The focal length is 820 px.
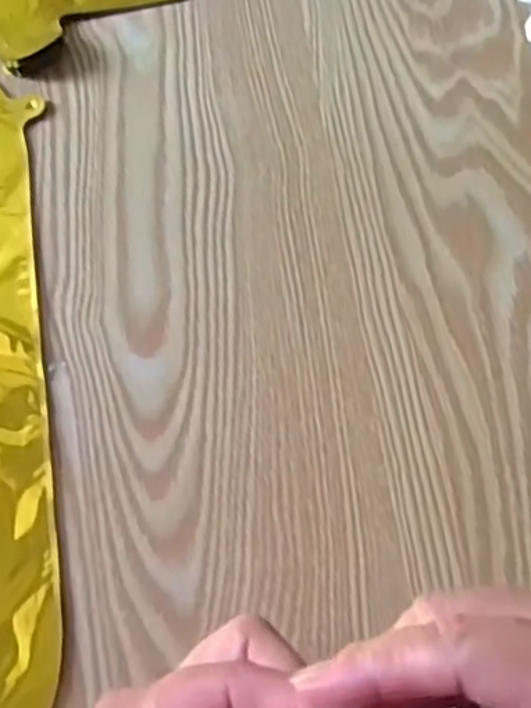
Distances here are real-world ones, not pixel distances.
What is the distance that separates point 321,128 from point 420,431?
0.577 feet

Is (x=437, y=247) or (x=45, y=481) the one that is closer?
(x=45, y=481)

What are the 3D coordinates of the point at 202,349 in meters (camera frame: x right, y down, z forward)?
(-0.030, -0.003, 0.387)

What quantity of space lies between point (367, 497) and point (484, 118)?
0.221 metres

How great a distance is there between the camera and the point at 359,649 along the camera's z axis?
221 mm

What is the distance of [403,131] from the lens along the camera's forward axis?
44.1 cm

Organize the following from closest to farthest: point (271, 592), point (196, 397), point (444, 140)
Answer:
point (271, 592) → point (196, 397) → point (444, 140)

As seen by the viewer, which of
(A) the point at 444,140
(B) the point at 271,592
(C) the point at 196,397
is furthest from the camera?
(A) the point at 444,140

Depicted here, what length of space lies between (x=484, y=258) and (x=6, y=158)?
0.839 ft

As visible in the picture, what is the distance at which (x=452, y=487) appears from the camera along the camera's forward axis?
0.363 metres

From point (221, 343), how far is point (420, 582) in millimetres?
135

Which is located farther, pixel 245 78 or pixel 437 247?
pixel 245 78

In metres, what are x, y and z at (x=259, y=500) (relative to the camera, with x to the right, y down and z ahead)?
(-0.003, 0.062, 0.359)

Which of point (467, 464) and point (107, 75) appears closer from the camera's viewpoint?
point (467, 464)

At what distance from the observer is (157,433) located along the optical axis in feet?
1.214

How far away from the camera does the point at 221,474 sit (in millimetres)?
363

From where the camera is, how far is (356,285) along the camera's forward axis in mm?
402

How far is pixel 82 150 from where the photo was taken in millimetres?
432

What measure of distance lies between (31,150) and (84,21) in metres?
0.098

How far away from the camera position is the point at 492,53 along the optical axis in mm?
465

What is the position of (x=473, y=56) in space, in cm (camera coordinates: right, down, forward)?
(11.9, -17.1, 46.4)

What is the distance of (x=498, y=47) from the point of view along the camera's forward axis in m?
0.466

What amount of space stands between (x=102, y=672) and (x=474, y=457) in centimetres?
17.9
